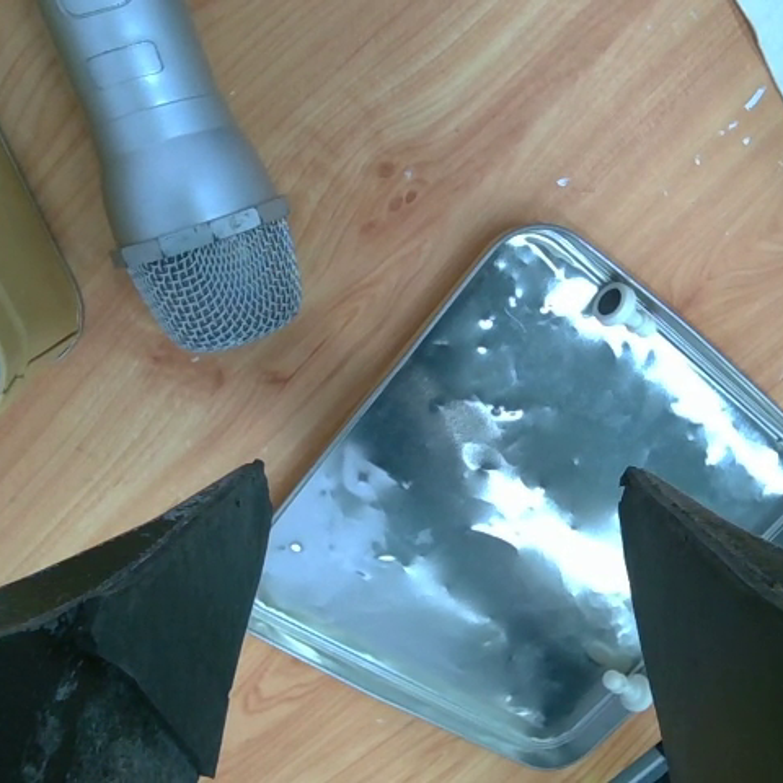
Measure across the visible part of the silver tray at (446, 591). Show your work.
Physical span ~ 19.5 cm
Opposite edges: (395, 706), (696, 334)
Span in pixels = sqrt((696 - 395)**2 + (706 - 334)**2) = 479 px
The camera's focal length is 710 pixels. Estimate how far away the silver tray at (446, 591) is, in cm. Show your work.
Depth = focal length * physical span / span in pixels = 710 * 19.5 / 479 = 28.9 cm
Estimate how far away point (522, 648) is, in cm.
30.3
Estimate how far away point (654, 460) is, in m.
0.277
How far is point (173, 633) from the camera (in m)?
0.096
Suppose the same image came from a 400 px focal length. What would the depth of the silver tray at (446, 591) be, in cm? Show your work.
Depth = focal length * physical span / span in pixels = 400 * 19.5 / 479 = 16.3 cm
